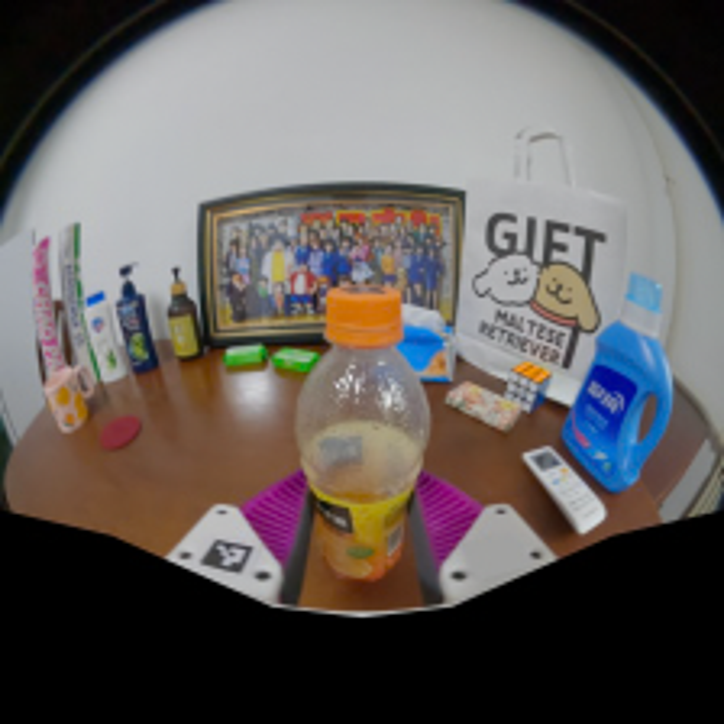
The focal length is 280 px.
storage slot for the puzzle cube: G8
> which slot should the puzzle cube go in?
slot G8
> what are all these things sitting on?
they're on a brown table.
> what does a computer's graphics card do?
it handles the work of producing images for the screen.
> So how far away from us is the remote at [560, 486] in this picture? (in inches) Write numbers in words.
nine inches
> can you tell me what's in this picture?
a gripper is at a plastic drink bottle, with a framed group photo, a gift bag, toiletries, a remote and other household items behind and around it.
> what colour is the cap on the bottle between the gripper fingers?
the cap is orange.
> What depth does the camera see the gift bag at [538, 276] at? (in inches) Write numbers in words.
fourteen inches
